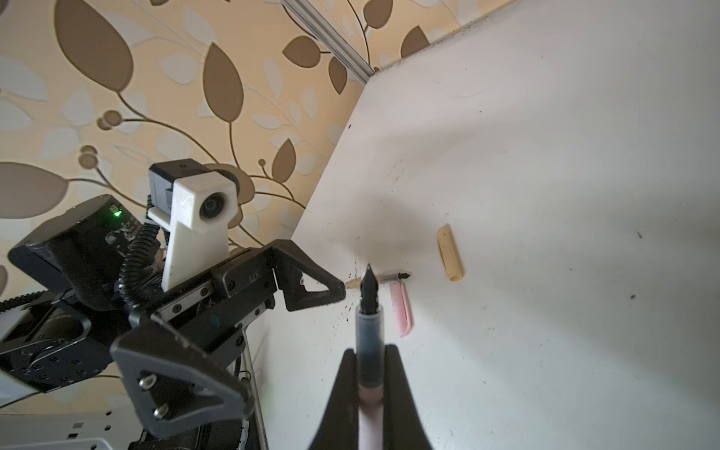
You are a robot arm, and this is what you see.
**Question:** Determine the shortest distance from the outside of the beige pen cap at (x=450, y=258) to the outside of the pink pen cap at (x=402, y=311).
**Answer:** 0.058 meters.

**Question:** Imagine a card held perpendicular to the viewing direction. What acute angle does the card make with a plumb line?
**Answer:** 32°.

